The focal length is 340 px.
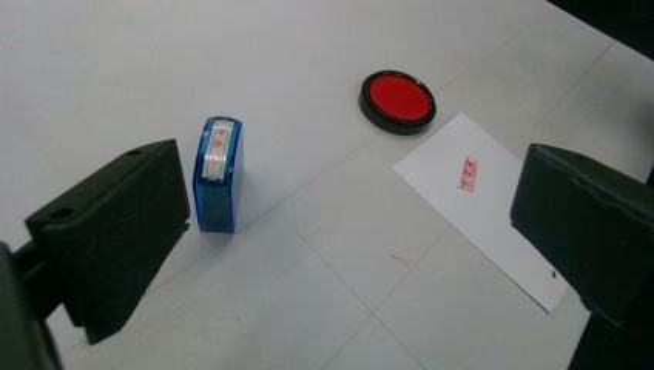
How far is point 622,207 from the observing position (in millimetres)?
60

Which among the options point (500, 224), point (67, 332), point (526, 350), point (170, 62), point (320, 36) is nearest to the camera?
point (67, 332)

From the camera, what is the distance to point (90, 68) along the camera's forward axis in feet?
0.84

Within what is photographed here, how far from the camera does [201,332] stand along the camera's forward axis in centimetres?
17.6

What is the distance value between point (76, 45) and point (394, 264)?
29.9 centimetres

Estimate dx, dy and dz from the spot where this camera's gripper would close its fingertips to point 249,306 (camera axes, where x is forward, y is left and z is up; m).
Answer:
(0.080, 0.048, -0.073)

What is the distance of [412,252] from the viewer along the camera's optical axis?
0.23m

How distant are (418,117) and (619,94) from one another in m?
0.30

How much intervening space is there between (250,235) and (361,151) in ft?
0.36

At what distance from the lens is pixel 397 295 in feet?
0.69

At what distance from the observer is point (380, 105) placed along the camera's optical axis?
0.28 m

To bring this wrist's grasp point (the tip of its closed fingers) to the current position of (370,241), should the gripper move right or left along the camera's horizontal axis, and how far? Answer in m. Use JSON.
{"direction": "right", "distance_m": 0.025}

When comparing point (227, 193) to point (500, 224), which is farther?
point (500, 224)

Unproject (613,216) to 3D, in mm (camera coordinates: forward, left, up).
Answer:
(62, -53, -6)

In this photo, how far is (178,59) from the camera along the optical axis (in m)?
0.28

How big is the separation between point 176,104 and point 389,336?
22.2 centimetres

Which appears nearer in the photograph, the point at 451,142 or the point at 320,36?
the point at 451,142

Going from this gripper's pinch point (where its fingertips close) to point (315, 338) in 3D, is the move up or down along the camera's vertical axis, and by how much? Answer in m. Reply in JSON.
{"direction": "down", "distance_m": 0.090}

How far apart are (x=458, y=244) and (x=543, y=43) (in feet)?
1.15

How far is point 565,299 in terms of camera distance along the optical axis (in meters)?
0.23

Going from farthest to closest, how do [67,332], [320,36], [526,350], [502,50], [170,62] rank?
[502,50] → [320,36] → [170,62] → [526,350] → [67,332]

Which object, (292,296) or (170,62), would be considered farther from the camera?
(170,62)

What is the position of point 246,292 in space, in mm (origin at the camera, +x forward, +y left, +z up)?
(191, 46, -61)

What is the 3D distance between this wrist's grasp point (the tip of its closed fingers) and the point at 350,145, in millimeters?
164

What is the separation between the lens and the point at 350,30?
357 mm

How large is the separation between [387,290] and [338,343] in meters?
0.04

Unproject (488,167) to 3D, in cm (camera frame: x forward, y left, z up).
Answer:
(28.7, -13.9, 1.6)
